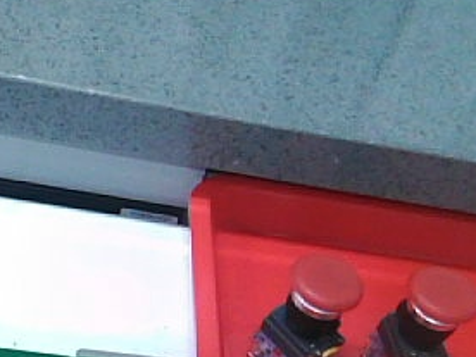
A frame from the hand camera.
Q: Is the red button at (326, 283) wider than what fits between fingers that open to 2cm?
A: Yep.
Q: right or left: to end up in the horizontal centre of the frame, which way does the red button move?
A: Left.
